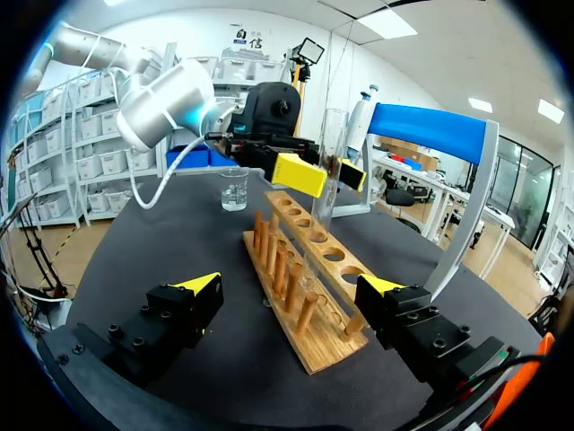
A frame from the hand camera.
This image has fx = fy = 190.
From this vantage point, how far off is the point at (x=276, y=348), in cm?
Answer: 15 cm
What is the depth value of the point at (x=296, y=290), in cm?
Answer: 17 cm
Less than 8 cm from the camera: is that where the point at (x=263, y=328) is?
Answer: no
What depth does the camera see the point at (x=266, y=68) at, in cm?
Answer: 145 cm
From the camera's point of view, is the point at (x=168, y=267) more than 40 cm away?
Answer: no
